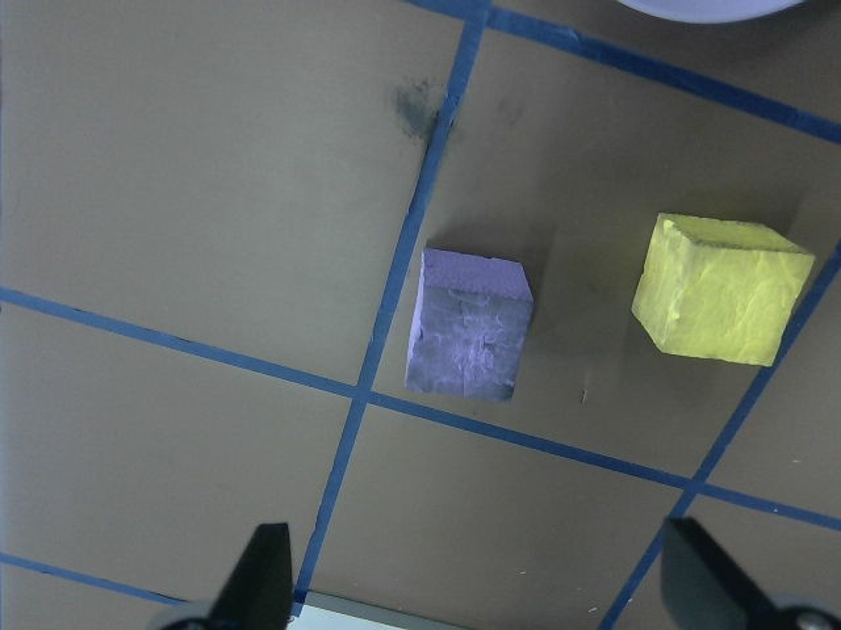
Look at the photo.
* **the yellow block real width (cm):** 7.8
